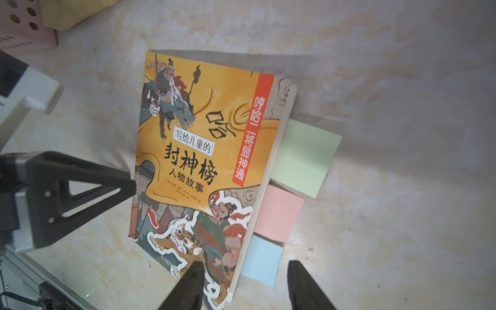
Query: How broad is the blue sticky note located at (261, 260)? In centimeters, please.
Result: ~3.6 cm.
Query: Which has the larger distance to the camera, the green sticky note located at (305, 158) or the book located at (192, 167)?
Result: The book.
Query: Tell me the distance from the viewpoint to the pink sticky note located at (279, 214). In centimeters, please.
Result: ~17.4 cm.
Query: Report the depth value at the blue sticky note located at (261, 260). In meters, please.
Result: ~0.189 m.
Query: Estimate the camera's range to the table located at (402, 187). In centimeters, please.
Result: ~13.6 cm.
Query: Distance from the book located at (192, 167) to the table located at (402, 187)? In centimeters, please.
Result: ~19.0 cm.
